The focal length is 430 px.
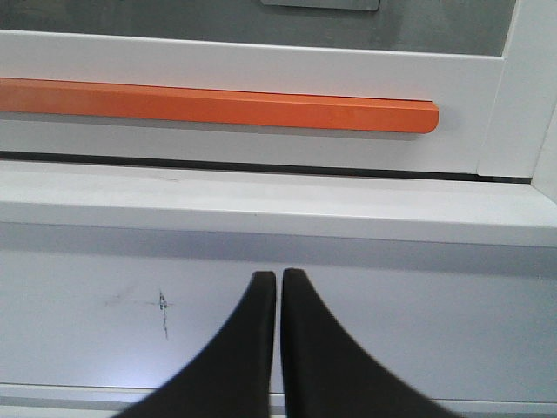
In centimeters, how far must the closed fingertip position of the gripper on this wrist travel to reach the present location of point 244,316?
3.2

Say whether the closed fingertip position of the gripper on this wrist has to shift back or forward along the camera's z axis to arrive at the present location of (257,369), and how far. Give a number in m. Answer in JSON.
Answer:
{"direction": "back", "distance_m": 0.050}

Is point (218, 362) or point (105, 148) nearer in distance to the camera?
point (218, 362)

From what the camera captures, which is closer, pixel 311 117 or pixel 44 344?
pixel 311 117

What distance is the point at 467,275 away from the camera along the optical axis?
0.370m

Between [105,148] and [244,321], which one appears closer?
[244,321]

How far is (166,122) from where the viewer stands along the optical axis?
35.5 cm

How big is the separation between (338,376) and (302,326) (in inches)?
0.71

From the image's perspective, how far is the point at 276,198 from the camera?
0.353 metres

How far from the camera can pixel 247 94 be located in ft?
1.163

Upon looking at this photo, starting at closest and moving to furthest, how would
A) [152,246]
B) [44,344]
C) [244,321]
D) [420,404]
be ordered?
[420,404] → [244,321] → [152,246] → [44,344]

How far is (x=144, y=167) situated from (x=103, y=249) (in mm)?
77

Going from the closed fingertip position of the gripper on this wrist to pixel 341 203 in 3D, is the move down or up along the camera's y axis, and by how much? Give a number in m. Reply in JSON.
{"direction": "up", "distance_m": 0.025}

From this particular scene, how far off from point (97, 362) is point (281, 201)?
9.44 inches

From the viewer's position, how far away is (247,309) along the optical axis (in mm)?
93

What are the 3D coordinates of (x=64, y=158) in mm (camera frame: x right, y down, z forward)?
(-192, -34, 379)

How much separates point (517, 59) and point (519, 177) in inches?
4.18

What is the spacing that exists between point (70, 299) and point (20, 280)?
4.3 centimetres

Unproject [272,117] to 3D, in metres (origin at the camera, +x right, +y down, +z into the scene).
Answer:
(-0.007, -0.065, 0.347)

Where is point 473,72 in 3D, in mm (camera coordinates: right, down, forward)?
(154, -101, 349)

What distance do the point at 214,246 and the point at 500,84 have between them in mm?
270

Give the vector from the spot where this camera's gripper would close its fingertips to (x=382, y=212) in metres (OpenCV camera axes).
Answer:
(0.081, -0.018, 0.225)

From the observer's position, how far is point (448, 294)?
1.245 ft

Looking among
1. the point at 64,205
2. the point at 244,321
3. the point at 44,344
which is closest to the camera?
the point at 244,321

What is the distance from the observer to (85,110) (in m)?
0.342

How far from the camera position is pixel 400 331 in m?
0.398

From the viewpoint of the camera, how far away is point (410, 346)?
40.5 centimetres
